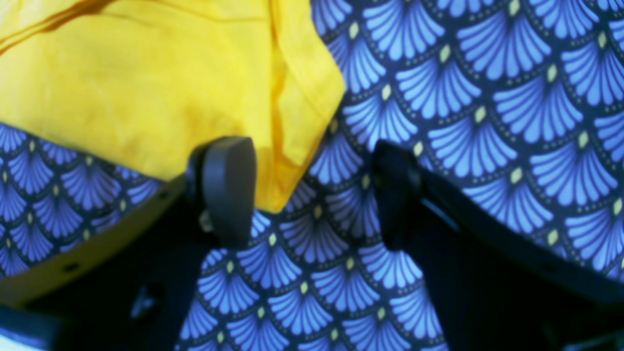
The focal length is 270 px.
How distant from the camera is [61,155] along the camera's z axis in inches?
5.42

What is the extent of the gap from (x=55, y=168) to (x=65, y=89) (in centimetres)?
4.6

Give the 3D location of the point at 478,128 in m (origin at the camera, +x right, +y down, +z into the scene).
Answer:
(0.068, -0.019, 0.109)

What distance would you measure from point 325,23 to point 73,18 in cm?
11.4

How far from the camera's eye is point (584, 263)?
11.0 cm

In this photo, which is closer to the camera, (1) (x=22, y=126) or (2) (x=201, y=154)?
(2) (x=201, y=154)

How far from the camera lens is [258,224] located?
12.8 cm

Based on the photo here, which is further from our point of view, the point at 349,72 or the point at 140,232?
the point at 349,72

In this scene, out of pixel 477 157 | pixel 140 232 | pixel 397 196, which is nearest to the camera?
pixel 140 232

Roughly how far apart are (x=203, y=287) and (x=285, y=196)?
0.063 metres

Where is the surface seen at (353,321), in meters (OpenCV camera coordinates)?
(0.019, 0.070, 0.128)

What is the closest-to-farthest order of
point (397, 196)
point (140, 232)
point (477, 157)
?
point (140, 232), point (397, 196), point (477, 157)

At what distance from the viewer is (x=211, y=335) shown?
13.8cm

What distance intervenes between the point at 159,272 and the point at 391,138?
96 mm

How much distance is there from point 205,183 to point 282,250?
0.062 meters

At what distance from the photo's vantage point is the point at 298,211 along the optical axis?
0.409 feet

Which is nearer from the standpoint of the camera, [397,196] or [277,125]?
[397,196]

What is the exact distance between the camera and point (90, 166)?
13.7 centimetres

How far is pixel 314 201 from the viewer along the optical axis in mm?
123

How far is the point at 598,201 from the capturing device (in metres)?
0.106

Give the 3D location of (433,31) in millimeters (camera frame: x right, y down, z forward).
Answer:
(48, -58, 107)

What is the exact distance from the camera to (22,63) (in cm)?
12.4

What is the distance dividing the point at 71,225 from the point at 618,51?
0.262 m
